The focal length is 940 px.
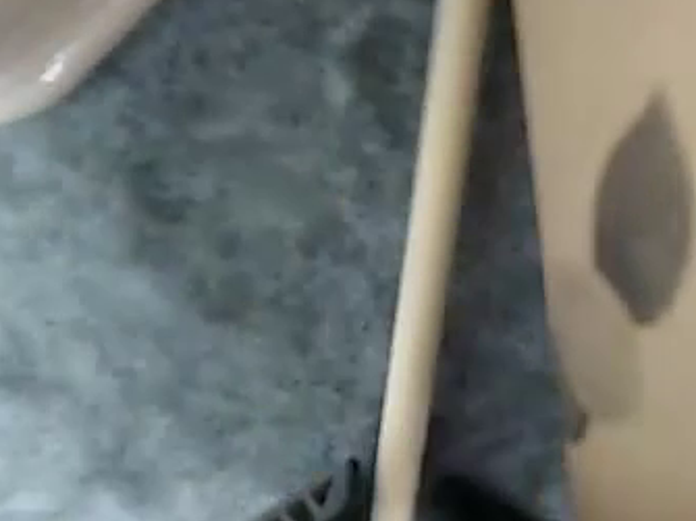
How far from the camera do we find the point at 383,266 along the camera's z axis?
135 mm

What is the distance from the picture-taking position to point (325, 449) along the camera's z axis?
146 mm

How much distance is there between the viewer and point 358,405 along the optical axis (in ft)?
0.47

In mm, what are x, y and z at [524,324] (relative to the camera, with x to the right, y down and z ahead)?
(25, 9, 133)

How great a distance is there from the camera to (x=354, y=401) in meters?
0.14

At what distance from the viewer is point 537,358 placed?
13.5 centimetres

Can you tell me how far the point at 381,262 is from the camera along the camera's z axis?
135 millimetres

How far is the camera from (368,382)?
0.463 ft

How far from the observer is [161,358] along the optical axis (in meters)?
0.14

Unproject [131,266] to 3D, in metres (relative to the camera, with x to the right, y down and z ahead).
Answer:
(-0.030, 0.001, 0.137)
